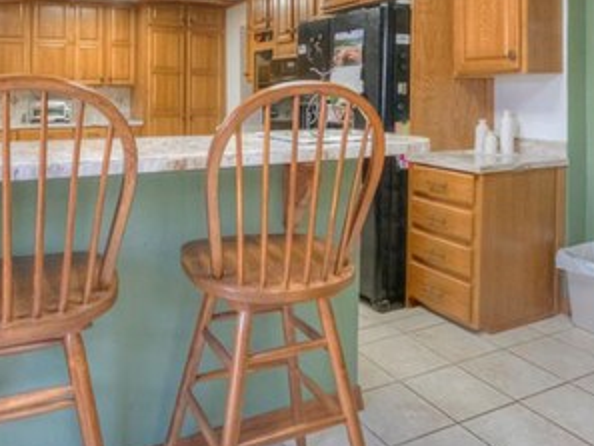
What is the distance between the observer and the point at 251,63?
502 cm

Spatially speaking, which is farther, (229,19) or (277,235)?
(229,19)

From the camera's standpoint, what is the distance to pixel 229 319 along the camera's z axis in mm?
1783

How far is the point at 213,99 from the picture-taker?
20.3 feet

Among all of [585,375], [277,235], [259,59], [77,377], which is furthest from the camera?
[259,59]

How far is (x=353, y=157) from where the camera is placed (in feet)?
6.09

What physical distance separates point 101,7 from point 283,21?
2422 mm

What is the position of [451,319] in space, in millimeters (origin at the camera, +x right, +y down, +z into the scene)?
(775, 467, 3119)

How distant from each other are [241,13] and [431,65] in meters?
3.26

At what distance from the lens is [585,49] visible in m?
3.04

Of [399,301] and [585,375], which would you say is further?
[399,301]

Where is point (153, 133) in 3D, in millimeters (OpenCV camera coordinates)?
(-1491, -943, 5942)

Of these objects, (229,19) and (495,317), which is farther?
(229,19)

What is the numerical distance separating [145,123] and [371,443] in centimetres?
460

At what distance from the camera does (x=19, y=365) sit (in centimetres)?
161

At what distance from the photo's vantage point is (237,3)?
5.84m

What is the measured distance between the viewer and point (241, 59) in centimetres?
595

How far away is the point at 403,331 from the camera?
303cm

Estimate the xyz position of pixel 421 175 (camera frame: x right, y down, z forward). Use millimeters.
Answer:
(656, -270, 3163)

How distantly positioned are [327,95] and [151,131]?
16.4 feet

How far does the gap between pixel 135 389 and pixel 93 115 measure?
4.96m

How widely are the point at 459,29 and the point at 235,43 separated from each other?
11.0ft

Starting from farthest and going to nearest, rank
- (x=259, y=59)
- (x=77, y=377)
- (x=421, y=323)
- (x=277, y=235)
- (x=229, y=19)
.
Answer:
(x=229, y=19) > (x=259, y=59) > (x=421, y=323) > (x=277, y=235) > (x=77, y=377)
